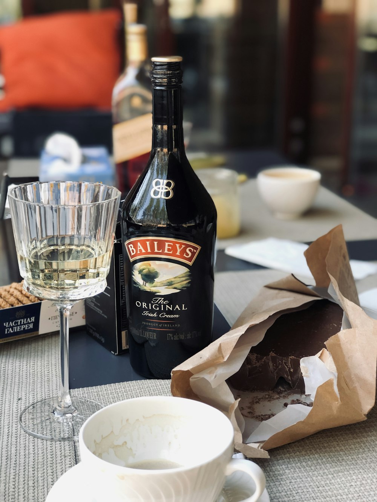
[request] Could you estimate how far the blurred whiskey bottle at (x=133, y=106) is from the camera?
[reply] 1.349 metres
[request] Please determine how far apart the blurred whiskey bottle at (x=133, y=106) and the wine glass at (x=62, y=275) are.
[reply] 0.648 metres
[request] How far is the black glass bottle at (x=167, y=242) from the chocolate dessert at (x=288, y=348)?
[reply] 0.138 metres
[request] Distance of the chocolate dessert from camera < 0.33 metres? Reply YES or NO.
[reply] NO
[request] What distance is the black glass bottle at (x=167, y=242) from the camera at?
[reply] 0.776 metres
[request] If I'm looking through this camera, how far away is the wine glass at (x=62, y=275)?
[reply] 0.743 metres
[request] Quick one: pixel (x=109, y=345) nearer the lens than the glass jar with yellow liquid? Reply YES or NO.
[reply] YES
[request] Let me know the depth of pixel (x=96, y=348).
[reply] 0.877 metres
